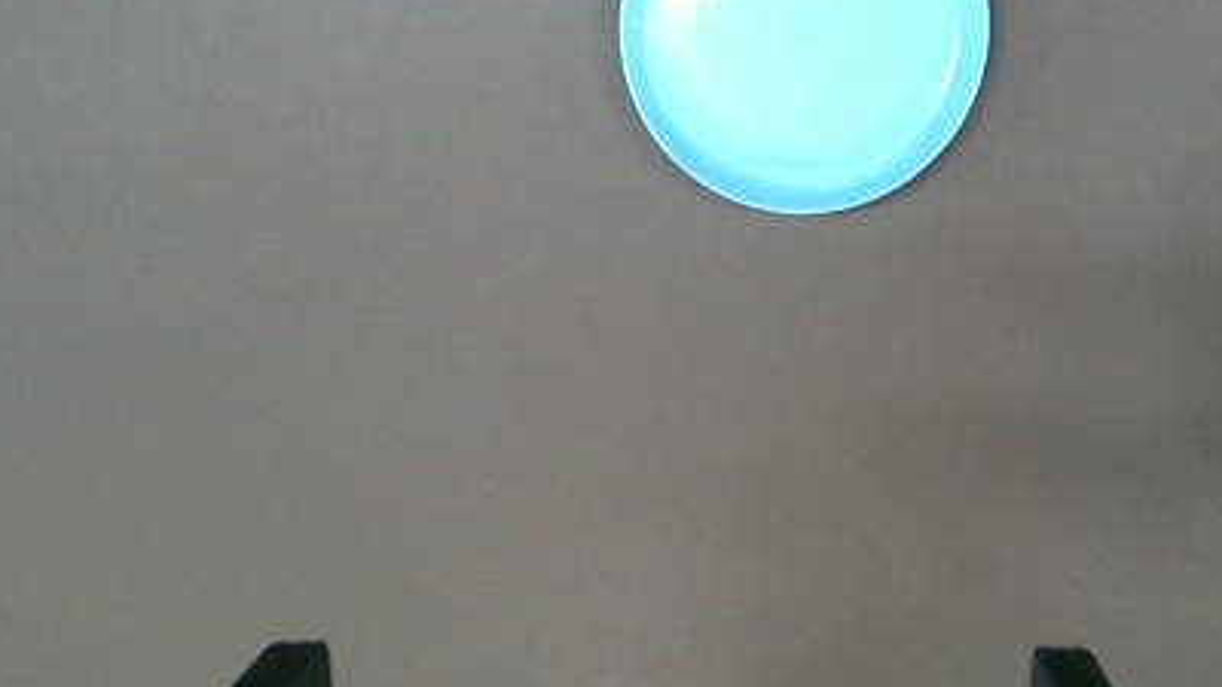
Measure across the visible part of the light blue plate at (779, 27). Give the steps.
Physical span ~ 18.5 cm
Edge pixels: (621, 27), (988, 27)
Apparent span = 988 - 621 = 367 px
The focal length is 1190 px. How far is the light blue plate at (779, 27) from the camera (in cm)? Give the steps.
Depth = focal length * physical span / apparent span = 1190 * 18.5 / 367 = 60.0 cm
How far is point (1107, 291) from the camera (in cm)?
62.5
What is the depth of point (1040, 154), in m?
0.61
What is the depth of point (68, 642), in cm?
68.9
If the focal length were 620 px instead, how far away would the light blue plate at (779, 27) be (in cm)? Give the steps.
Depth = focal length * physical span / apparent span = 620 * 18.5 / 367 = 31.3 cm
